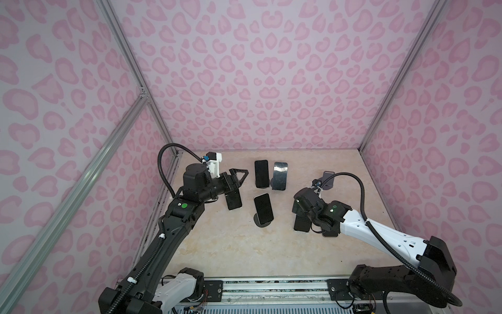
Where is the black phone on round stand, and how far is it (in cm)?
(262, 203), 83.7 cm
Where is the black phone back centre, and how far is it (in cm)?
(261, 168), 99.5 cm
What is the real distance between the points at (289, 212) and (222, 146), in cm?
59.2
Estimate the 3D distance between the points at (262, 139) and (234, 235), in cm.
59.1
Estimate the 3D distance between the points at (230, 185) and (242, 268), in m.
0.396
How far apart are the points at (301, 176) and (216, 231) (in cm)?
54.2
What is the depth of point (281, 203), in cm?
99.3
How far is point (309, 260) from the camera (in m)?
0.821
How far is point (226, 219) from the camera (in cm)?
93.7
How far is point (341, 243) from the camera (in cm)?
86.9
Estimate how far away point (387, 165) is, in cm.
104.9
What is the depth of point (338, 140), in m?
1.221
